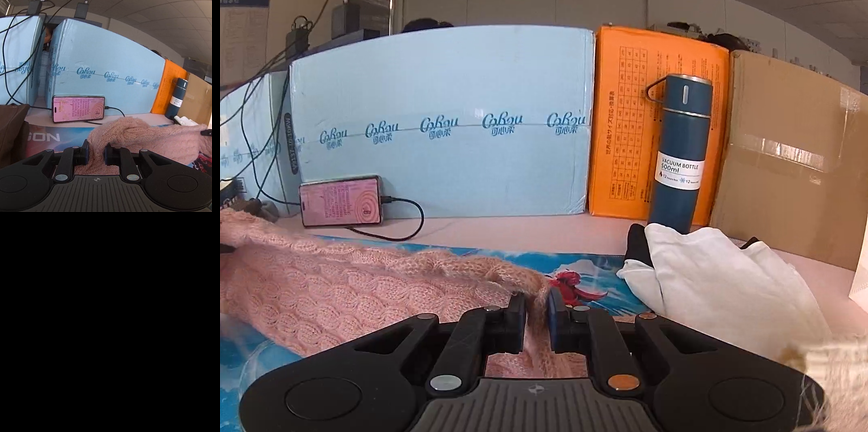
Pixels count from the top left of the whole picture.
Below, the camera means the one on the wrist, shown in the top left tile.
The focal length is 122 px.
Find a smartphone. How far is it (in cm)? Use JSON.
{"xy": [78, 108], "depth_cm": 33.2}
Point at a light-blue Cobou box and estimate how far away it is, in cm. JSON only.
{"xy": [105, 71], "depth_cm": 33.9}
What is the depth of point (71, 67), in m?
0.287
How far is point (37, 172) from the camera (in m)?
0.060
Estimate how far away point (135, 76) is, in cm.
40.4
